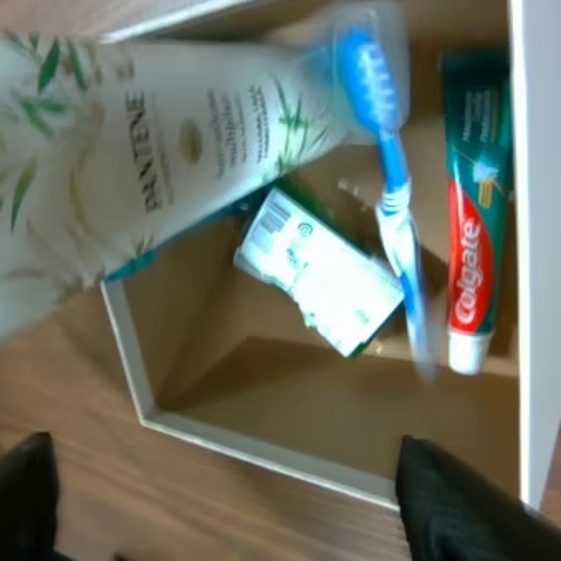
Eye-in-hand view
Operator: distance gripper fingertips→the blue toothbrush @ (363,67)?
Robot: 159 mm.
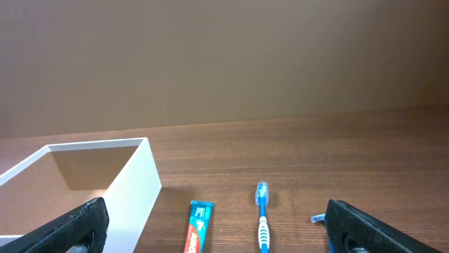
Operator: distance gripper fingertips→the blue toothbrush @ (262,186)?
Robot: 263 mm.
